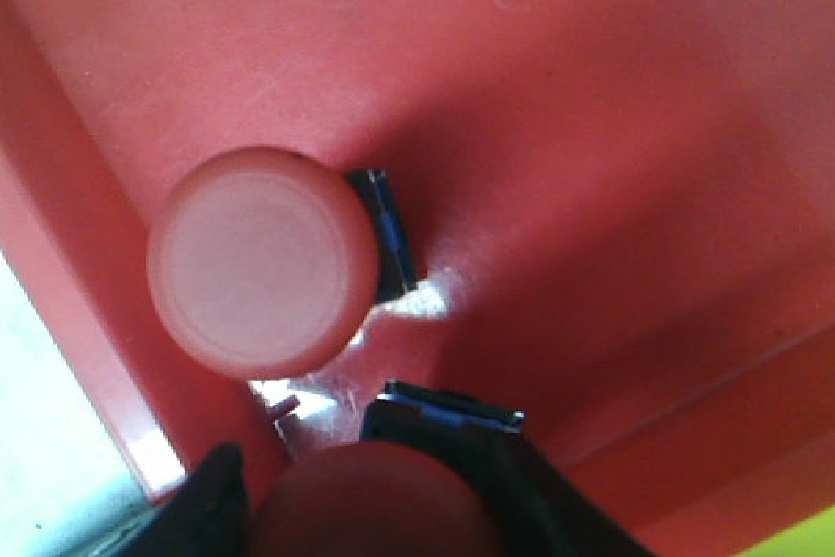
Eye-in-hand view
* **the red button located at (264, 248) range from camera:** 12.3 centimetres.
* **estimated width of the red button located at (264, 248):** 3.8 centimetres.
